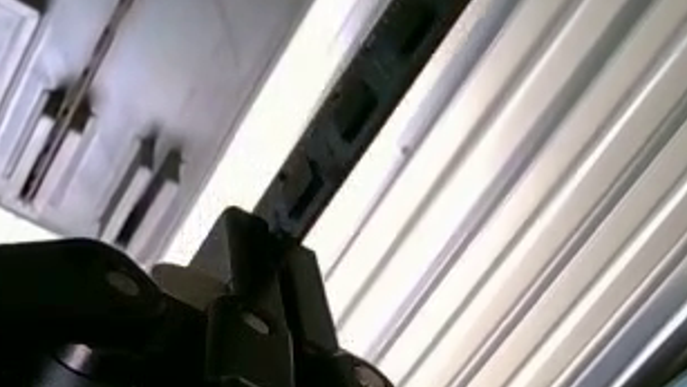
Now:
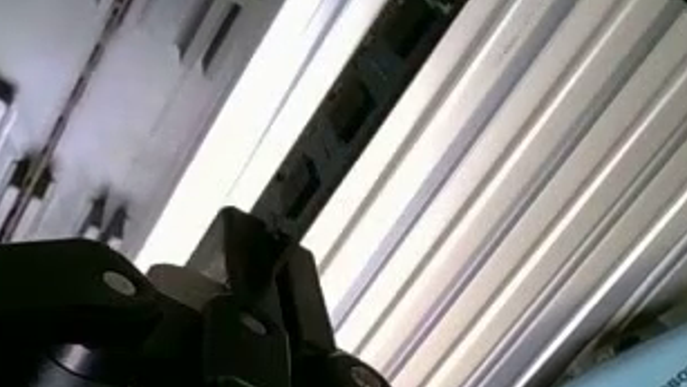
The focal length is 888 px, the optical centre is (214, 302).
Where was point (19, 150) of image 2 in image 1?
[52, 77]
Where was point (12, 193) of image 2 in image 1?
[44, 127]
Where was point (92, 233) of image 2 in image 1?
[141, 181]
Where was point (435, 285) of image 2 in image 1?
[544, 246]
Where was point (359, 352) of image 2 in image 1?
[449, 328]
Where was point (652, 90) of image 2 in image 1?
out of view
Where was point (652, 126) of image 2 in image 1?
out of view
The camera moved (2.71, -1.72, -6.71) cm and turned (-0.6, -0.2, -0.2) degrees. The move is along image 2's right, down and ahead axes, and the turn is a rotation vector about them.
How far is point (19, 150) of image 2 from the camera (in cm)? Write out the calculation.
Same point in image 1: (52, 77)
Lens distortion: small
Without the rotation = (52, 77) rotated by (0.6, 0.2, 0.2) degrees = (56, 67)
Shift in y = 67 - 150 = -83 px
Pixels from centre = 67 - 302 = -235 px
Depth = (focal length · move down - pixels from centre · move ahead) / shift = (888 · (-1.72) - (-235) · (-6.71)) / (-83) = (-1527.36 - 1576.85) / (-83) = -3104.21 / (-83) = 37.4 cm
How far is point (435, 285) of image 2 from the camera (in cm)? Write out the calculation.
Same point in image 1: (544, 246)
Lens distortion: small
Without the rotation = (544, 246) rotated by (0.6, 0.2, 0.2) degrees = (548, 238)
Shift in x = 548 - 435 = 113 px
Pixels from centre = 548 - 214 = 334 px
Depth = (focal length · move right - pixels from centre · move ahead) / shift = (888 · 2.71 - 334 · (-6.71)) / 113 = (2406.48 - (-2241.14)) / 113 = 4647.62 / 113 = 41.1 cm
